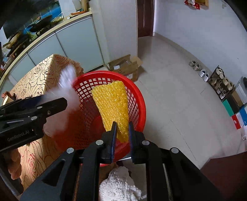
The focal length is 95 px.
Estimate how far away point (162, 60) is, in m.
1.210
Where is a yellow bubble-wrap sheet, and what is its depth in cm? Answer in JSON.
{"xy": [113, 105], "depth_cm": 12.3}
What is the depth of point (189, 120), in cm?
76.5
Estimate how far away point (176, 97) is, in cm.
90.6
